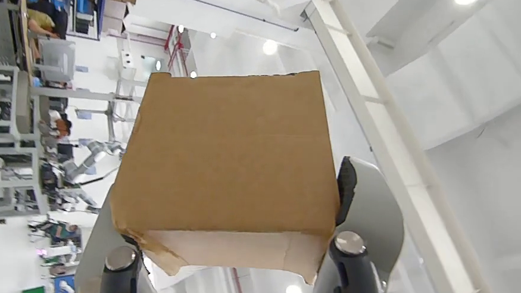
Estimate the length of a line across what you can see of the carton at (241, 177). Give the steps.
Actual span: about 8.1 cm
Edges: (117, 177), (334, 177)
Span in pixels = 334 - 117 = 217 px
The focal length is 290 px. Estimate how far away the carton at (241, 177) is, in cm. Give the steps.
Distance from the camera = focal length * actual span / span in pixels = 290 * 8.1 / 217 = 10.8 cm
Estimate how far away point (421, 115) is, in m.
3.759
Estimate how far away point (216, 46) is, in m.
6.607
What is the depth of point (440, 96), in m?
3.560
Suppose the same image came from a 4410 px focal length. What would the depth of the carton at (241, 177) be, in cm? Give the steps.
Distance from the camera = focal length * actual span / span in pixels = 4410 * 8.1 / 217 = 164.6 cm
